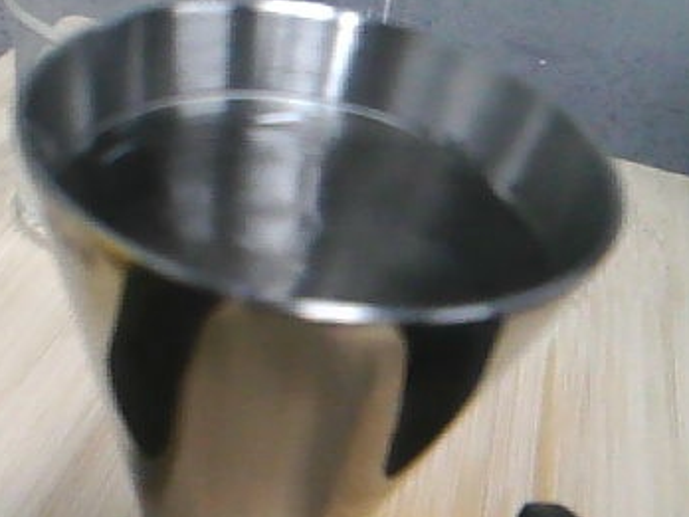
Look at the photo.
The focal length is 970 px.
Query: How far is the spot at pixel (335,278) from where the picture was taken (cm)? Digits only.
Result: 9.1
Query: depth from camera for the spot at pixel (335,20)
[cm] Digits only.
Result: 10.0
Query: Report the depth value at the spot at pixel (636,230). [cm] Digits only.
Result: 30.7
